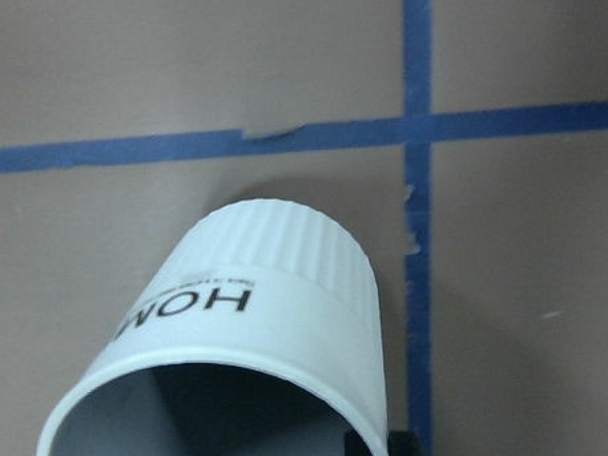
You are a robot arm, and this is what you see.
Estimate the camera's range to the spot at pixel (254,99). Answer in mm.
226 millimeters.
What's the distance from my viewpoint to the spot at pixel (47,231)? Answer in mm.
251 millimeters.
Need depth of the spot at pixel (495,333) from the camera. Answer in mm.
238 millimeters.
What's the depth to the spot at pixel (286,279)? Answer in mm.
161 millimeters.
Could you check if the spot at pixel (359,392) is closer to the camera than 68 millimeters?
No.
